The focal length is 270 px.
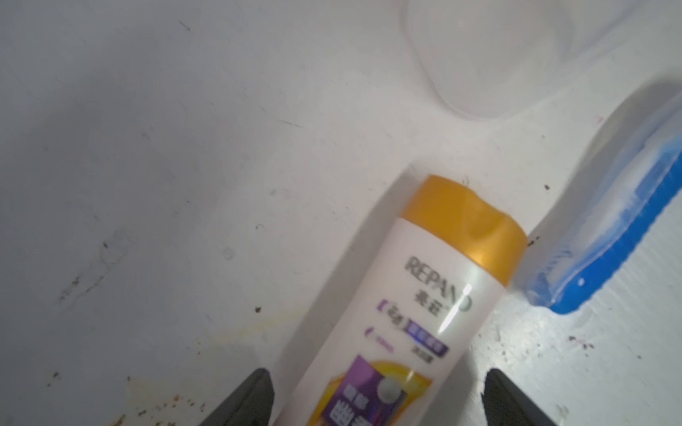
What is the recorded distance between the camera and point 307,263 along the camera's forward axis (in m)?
0.107

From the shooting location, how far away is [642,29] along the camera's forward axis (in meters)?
0.098

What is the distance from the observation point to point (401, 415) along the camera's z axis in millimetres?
74

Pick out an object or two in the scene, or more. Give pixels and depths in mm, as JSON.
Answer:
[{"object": "white tube", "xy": [415, 308], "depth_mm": 76}]

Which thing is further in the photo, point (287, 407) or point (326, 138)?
point (326, 138)

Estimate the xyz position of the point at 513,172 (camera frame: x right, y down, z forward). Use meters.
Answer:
(0.068, -0.015, 0.099)

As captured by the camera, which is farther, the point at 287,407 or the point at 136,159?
the point at 136,159

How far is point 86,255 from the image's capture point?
0.386 ft

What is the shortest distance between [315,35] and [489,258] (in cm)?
10.5

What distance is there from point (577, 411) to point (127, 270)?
182mm

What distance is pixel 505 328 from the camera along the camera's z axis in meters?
0.095

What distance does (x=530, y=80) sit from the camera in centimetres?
10.1

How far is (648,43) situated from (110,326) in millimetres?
239

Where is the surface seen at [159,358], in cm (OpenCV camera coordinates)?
(-7.0, 5.4, 11.0)

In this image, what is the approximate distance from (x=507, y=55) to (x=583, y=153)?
0.047 meters

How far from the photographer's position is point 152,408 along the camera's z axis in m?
0.108

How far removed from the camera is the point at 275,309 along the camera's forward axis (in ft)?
0.348
